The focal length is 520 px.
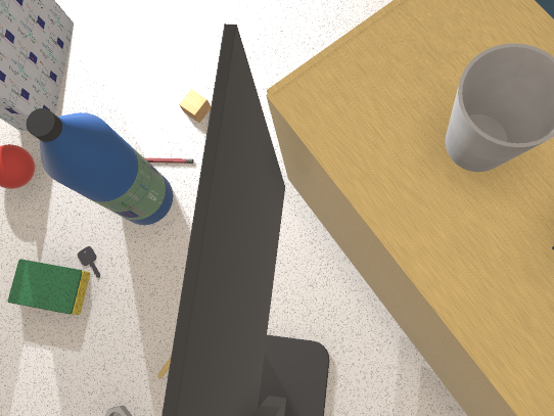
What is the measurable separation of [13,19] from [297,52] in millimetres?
424

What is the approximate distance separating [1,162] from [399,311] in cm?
62.1

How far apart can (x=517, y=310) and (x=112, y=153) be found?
445 mm

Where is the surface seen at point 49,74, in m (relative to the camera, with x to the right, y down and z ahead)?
(-0.368, -0.217, 0.846)

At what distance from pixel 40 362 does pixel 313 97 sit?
58.6 centimetres

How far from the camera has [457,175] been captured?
0.482 meters

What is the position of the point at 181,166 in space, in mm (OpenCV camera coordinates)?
(-152, -67, 830)

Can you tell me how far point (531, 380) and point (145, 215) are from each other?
0.539 m

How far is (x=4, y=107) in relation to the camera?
772 mm

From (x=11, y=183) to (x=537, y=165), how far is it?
72.4 cm

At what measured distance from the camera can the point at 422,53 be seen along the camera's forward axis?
51.2 centimetres

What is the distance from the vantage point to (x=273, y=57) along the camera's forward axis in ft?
2.812

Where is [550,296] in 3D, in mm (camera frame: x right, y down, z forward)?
(236, 77, 450)

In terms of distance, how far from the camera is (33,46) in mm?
797

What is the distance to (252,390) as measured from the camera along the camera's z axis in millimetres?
565

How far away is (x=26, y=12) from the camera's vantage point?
0.773 metres

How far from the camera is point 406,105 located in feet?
1.645

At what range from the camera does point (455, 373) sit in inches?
22.58
